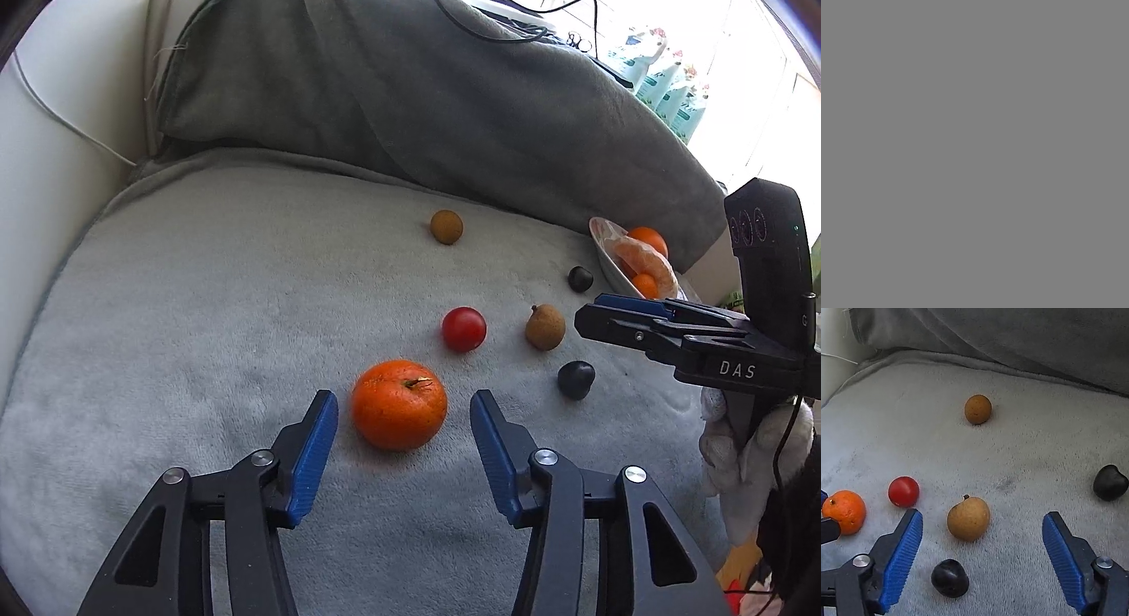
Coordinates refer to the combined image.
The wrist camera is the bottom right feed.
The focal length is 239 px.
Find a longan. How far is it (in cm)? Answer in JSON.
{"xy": [968, 520], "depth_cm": 14.1}
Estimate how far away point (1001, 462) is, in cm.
18.7
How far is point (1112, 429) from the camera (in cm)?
17.8
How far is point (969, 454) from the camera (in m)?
0.201
